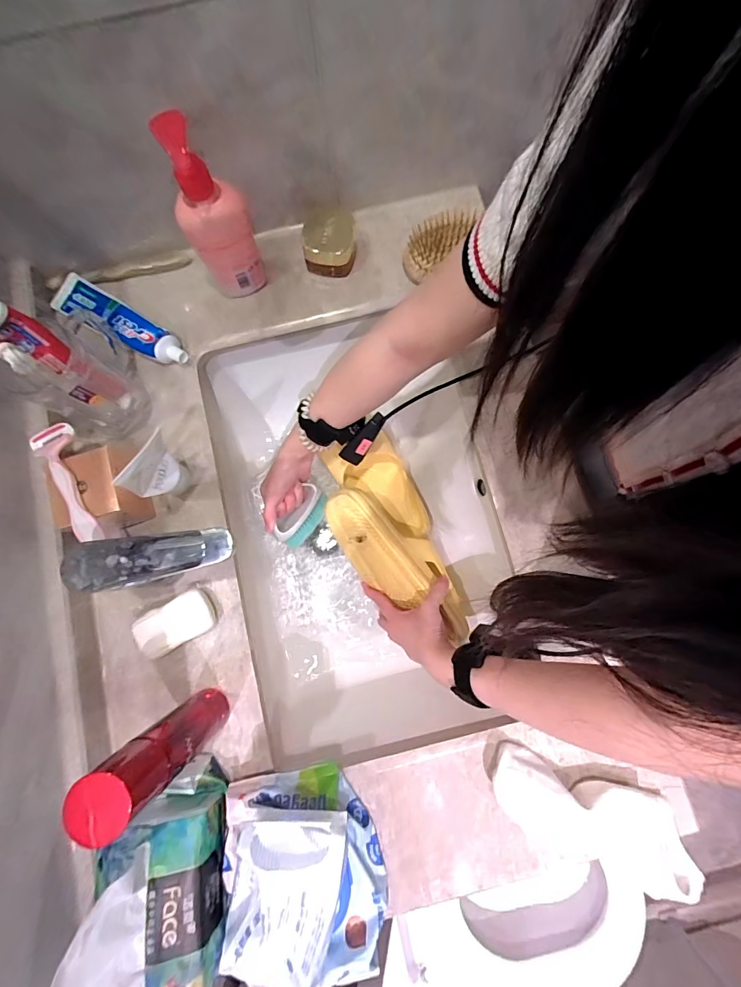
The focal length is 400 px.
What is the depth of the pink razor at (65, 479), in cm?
39.8
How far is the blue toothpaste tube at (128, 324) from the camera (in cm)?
48.6
